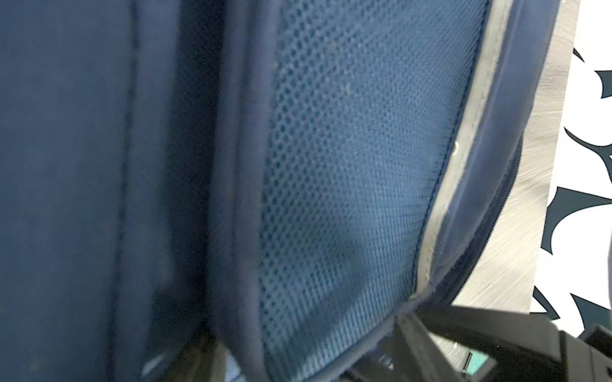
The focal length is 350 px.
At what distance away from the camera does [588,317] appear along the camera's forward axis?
2.066ft

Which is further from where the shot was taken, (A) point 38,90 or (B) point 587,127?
(B) point 587,127

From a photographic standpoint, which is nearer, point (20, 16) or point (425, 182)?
point (20, 16)

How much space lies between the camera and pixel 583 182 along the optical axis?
1.952ft

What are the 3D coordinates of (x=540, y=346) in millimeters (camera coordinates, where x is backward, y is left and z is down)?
(-132, -82, 50)

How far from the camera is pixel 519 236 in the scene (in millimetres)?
508

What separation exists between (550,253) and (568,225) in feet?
0.187

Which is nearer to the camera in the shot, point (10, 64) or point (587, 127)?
point (10, 64)

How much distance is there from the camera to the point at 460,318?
0.139 meters

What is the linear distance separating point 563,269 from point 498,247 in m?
0.288

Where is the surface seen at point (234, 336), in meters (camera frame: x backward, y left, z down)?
(-0.083, 0.016, 0.029)

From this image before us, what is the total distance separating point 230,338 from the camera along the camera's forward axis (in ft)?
0.277

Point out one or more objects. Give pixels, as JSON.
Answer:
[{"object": "blue mesh pocket", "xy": [357, 119]}]

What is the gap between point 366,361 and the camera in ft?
0.439

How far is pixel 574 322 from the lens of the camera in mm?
647

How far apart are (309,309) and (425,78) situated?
67mm

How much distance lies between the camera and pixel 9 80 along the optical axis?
0.161ft

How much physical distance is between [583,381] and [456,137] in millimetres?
83
